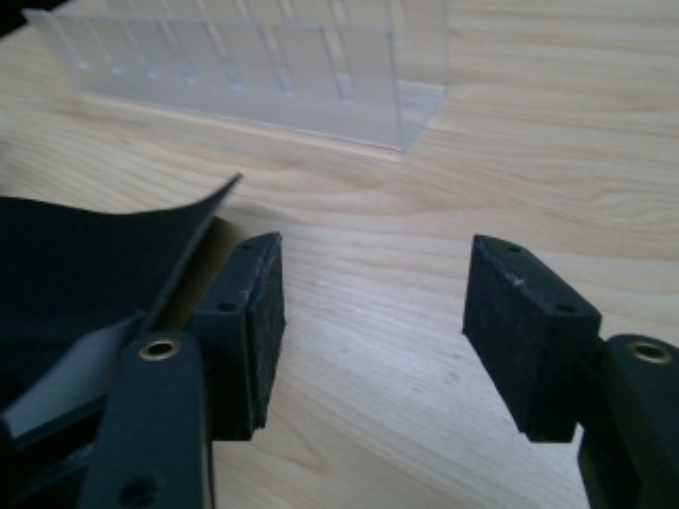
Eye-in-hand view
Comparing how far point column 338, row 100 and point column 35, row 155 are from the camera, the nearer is point column 338, row 100.
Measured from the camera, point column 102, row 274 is 22.5 centimetres away.
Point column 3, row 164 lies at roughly 32.8 centimetres from the camera.
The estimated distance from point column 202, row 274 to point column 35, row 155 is 20.3 centimetres.
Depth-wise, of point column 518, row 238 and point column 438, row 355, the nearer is point column 438, row 355.
